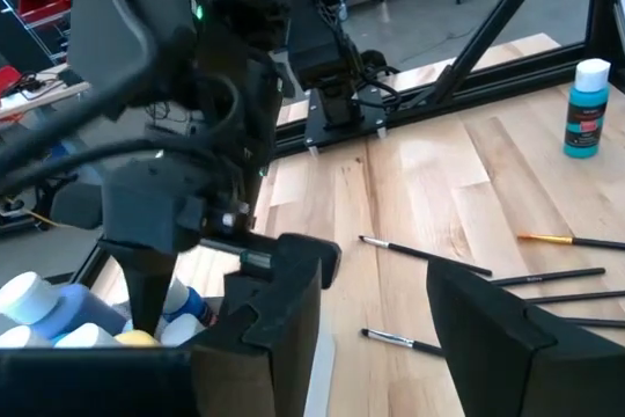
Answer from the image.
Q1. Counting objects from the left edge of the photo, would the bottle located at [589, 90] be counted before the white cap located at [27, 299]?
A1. no

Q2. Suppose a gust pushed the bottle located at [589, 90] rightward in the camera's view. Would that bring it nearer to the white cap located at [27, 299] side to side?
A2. no

